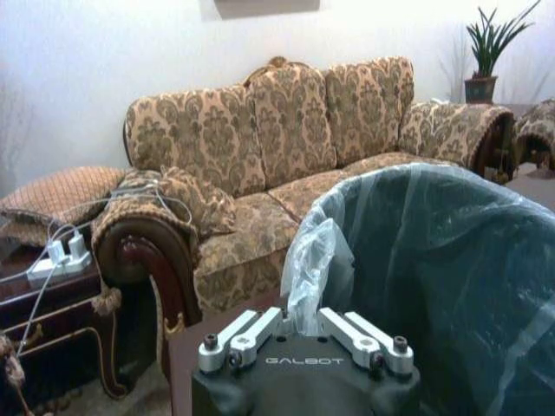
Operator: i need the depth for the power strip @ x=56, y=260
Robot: 1.15 meters.
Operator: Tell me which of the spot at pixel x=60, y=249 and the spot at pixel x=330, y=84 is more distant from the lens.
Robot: The spot at pixel x=330, y=84.
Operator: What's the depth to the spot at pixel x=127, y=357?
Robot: 1.33 meters.
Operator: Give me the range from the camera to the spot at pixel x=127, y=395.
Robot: 1.33 meters.
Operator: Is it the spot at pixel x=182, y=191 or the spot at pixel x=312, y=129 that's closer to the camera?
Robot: The spot at pixel x=182, y=191.
